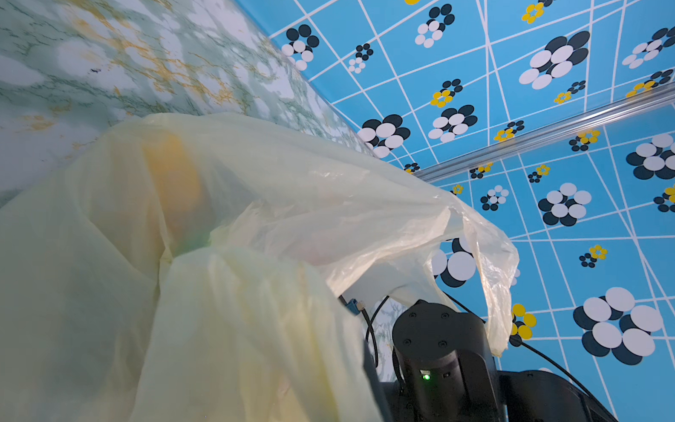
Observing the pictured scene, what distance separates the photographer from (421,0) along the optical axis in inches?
19.37

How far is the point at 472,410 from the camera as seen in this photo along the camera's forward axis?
22.6 cm

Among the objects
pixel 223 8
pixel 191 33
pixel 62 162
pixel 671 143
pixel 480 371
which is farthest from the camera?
pixel 671 143

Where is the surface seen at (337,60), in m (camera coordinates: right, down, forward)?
(0.002, -0.303, 0.594)

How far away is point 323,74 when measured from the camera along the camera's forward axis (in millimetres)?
624

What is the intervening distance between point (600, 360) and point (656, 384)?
8.3 cm

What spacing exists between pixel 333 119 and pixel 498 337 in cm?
53.1

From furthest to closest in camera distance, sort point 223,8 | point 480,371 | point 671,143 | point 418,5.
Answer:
point 671,143 > point 418,5 > point 223,8 > point 480,371

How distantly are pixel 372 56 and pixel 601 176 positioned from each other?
64.1 centimetres

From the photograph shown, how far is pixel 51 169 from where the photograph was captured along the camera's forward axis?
0.769 ft

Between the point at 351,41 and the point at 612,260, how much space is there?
739 mm

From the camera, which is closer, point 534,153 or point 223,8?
point 223,8

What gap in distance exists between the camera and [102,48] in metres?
0.280

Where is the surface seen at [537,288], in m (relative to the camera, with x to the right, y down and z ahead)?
(0.497, 0.177, 0.700)

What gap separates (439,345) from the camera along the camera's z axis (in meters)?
0.217

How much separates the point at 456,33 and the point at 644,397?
0.759 meters

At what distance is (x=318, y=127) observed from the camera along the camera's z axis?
588 millimetres

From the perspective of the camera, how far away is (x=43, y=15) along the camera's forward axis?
9.73 inches

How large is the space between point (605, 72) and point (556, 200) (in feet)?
0.989

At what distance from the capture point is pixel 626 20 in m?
0.514

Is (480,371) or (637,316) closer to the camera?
(480,371)

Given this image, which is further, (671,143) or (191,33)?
(671,143)

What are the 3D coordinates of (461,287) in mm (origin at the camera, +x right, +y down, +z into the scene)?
(349, 198, 800)
